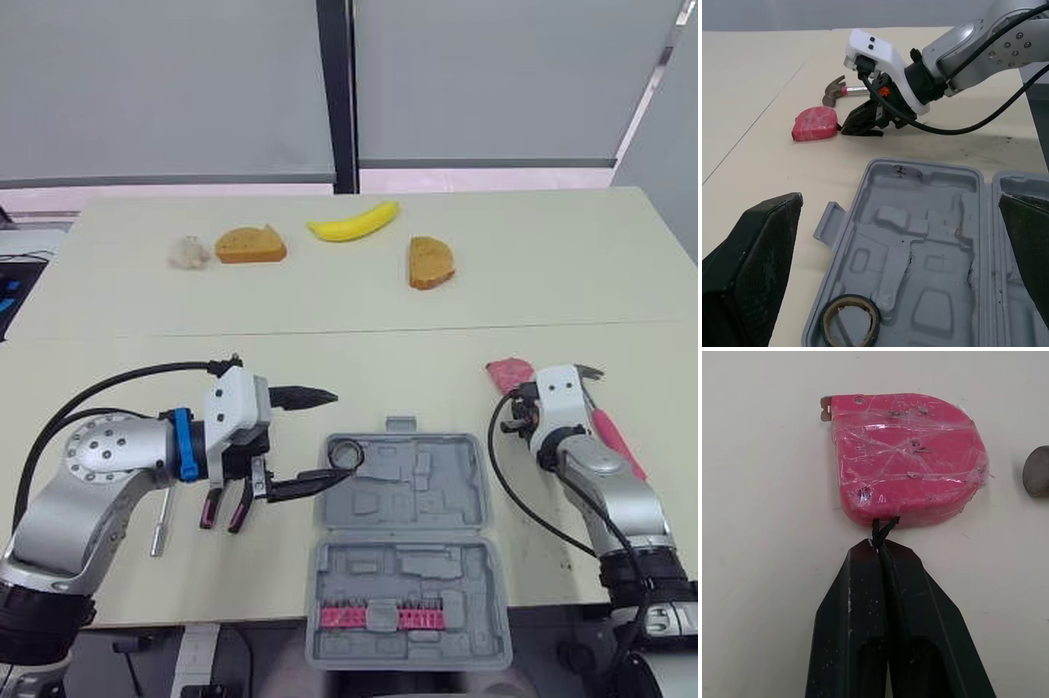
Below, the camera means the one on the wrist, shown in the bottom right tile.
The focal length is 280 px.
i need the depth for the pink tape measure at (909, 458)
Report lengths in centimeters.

Estimated at 10.5 cm.

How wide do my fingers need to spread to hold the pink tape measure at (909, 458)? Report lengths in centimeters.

That'd be about 5.8 cm.

